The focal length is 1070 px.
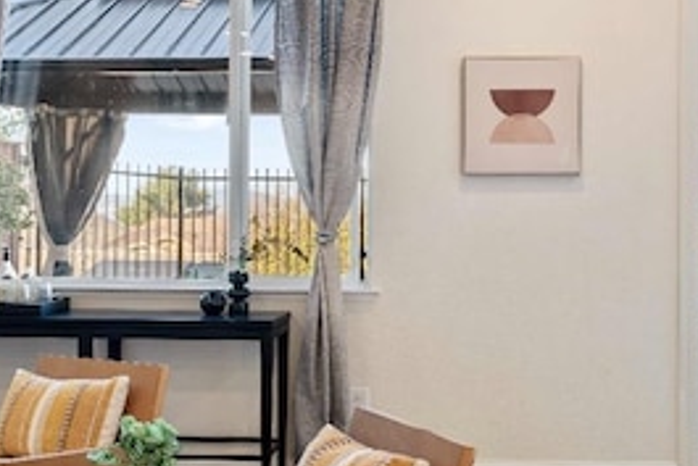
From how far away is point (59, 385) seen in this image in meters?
3.46

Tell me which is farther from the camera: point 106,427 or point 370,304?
point 370,304

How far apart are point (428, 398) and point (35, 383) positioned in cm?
177

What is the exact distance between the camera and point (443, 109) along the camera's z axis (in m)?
4.67

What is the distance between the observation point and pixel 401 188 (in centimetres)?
469

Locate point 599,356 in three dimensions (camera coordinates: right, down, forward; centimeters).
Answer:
(109, 54, 460)

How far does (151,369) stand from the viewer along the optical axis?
11.1 ft

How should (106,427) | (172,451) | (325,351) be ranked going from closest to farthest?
(172,451) → (106,427) → (325,351)

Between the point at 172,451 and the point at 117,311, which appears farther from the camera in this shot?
the point at 117,311

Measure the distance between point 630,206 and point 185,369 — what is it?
2081 mm

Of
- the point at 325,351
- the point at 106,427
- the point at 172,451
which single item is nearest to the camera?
the point at 172,451

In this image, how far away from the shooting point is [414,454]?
94.2 inches

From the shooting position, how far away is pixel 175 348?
4.86m

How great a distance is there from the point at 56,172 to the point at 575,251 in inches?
93.0

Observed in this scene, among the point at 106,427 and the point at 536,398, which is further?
the point at 536,398

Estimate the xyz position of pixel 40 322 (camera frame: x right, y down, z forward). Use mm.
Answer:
(-1236, 361, 4540)

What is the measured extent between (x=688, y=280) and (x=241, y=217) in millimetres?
2003

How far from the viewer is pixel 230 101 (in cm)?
490

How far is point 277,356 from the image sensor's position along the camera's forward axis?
4.68 metres

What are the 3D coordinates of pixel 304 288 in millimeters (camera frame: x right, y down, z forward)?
(-187, 242, 4770)

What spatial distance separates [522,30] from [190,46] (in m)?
1.51

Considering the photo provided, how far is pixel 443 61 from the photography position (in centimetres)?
466

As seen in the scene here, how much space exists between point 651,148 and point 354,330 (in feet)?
5.00
